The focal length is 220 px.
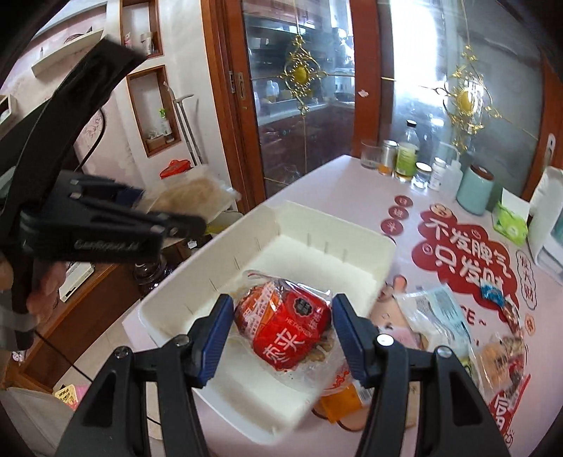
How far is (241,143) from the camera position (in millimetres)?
1138

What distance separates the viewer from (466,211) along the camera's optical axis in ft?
1.53

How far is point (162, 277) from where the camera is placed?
1021mm

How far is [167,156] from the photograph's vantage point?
1259mm

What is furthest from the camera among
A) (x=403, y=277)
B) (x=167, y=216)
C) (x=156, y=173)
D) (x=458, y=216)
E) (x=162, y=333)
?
(x=156, y=173)

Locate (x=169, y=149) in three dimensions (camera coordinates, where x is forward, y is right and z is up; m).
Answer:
(1.249, -0.786, 0.641)

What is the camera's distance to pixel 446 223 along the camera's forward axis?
1.435 feet

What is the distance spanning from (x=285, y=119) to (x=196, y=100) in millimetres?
659

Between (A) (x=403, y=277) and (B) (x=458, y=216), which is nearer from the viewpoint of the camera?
(A) (x=403, y=277)

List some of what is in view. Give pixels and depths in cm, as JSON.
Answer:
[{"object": "red snack packet", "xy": [287, 327], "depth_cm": 9.8}, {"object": "snacks", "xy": [436, 313], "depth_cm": 25.6}]

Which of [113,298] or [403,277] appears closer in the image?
[403,277]

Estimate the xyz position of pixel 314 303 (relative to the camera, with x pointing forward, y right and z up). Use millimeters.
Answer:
(107, 16, -32)

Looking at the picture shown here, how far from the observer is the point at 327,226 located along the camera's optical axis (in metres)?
0.36

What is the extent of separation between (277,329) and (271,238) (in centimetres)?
33.9

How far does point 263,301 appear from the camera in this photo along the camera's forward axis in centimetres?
10.6

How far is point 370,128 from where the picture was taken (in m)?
0.63

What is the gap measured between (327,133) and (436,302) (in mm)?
769

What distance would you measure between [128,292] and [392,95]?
170.0 centimetres
